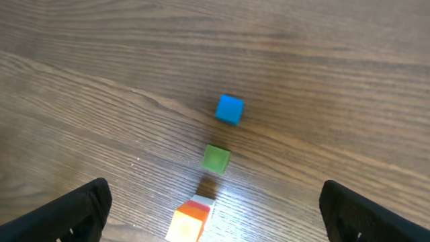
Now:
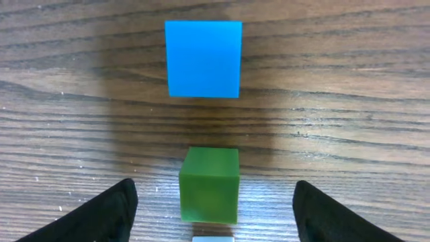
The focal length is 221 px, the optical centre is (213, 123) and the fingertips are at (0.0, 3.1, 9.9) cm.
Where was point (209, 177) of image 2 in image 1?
[217, 149]
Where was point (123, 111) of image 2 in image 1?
[190, 122]
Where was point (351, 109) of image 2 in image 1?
[278, 147]
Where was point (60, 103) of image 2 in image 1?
[167, 111]
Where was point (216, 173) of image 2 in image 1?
[220, 150]
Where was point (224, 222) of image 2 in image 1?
[217, 172]
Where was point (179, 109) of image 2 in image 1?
[213, 128]
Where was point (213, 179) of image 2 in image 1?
[219, 150]
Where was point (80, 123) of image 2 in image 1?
[170, 122]
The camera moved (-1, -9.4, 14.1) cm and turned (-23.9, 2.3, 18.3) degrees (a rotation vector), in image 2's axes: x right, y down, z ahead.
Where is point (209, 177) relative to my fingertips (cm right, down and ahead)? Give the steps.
Same point in image 1: (217, 149)
Lens distortion: small
Without the rotation = (217, 149) rotated by (23.9, -2.3, -18.3) degrees = (201, 55)
Parallax in y = 55 - 177 = -122 px
Pixels from centre = 55 - 123 = -68 px
Depth = (focal length * move down - pixels from centre * move ahead) / parallax = (221 * (-9.4) - (-68) * 14.1) / (-122) = (-2077.4 - (-958.8)) / (-122) = -1118.6 / (-122) = 9.2 cm
Right of the camera = (x - centre x) * depth / focal length = (209 - 213) * 9.2 / 221 = -0.2 cm
Down from the camera = (y - centre y) * depth / focal length = (177 - 123) * 9.2 / 221 = 2.2 cm
Offset = (right, down, depth) - fingertips = (-0.2, 2.2, 9.2) - (0.0, 3.1, 9.9) = (-0.2, -0.9, -0.7) cm
Would the fingertips close on that exact spot? maybe
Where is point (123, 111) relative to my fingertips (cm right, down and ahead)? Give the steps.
Same point in image 1: (190, 122)
Lens distortion: small
Without the rotation = (190, 122) rotated by (23.9, -2.3, -18.3) degrees = (164, 35)
Parallax in y = 35 - 111 = -76 px
Pixels from centre = 35 - 123 = -88 px
Depth = (focal length * move down - pixels from centre * move ahead) / parallax = (221 * (-9.4) - (-88) * 14.1) / (-76) = (-2077.4 - (-1240.8)) / (-76) = -836.6 / (-76) = 11.0 cm
Right of the camera = (x - centre x) * depth / focal length = (123 - 213) * 11.0 / 221 = -4.5 cm
Down from the camera = (y - centre y) * depth / focal length = (111 - 123) * 11.0 / 221 = -0.6 cm
Offset = (right, down, depth) - fingertips = (-4.5, -0.6, 11.0) - (0.0, 3.1, 9.9) = (-4.5, -3.7, 1.1) cm
Would the fingertips close on that exact spot? no
